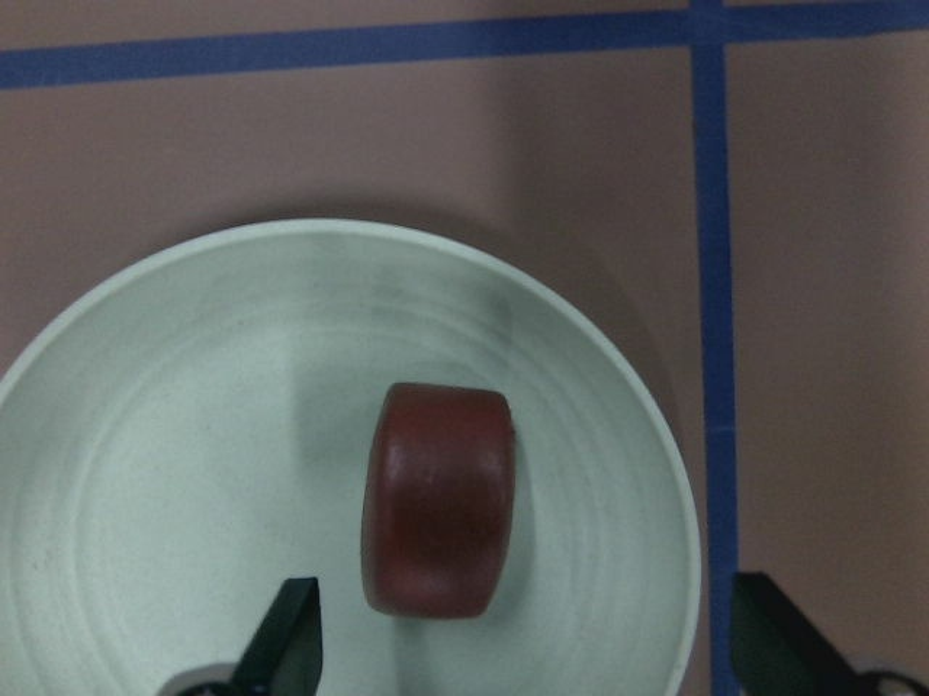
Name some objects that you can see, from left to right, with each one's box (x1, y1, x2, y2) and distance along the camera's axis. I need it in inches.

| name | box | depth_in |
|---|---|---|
| white plate | [0, 220, 700, 696] | 7.5 |
| dark red object | [361, 384, 515, 618] | 6.3 |

